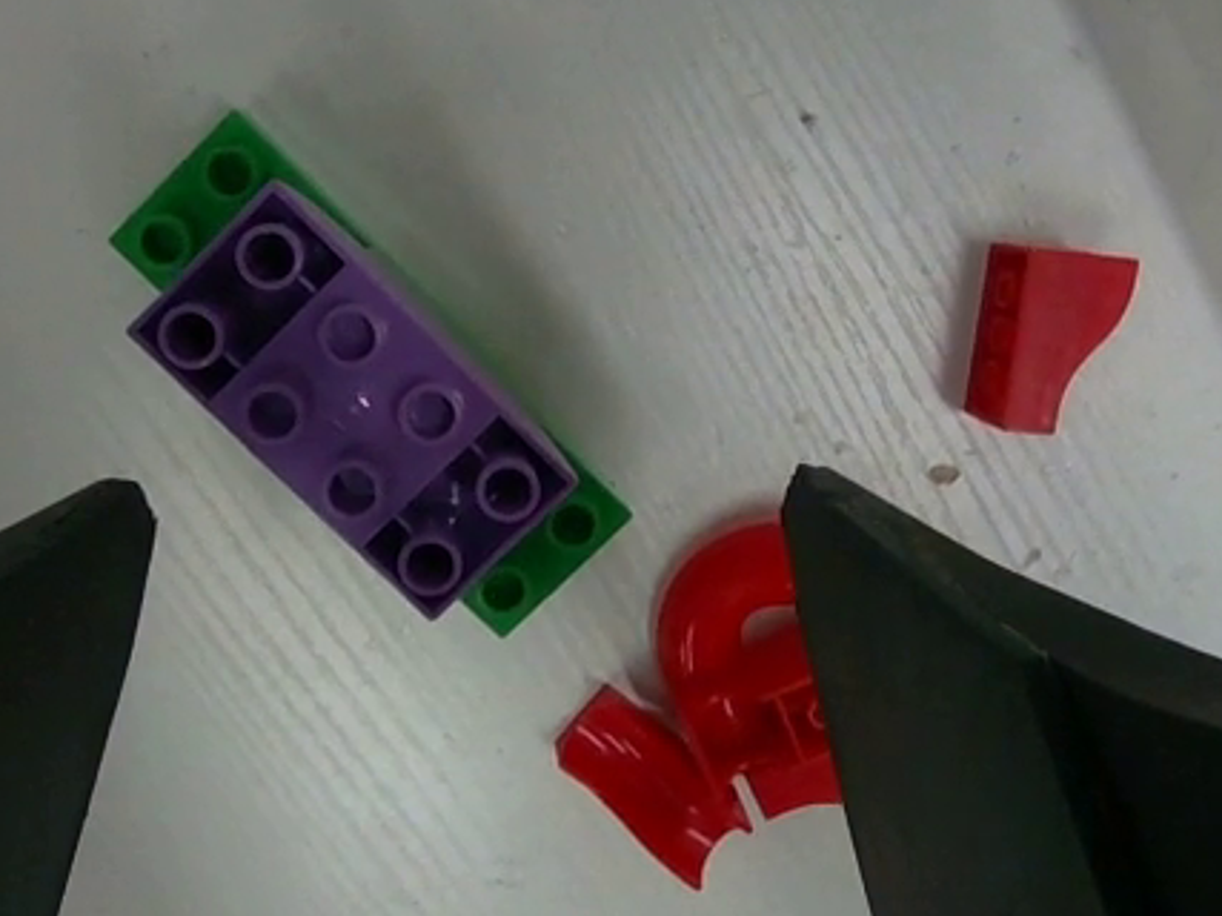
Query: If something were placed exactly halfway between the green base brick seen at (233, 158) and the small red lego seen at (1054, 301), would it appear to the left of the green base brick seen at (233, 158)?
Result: no
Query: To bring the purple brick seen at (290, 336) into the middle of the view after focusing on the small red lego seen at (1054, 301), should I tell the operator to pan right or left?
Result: left
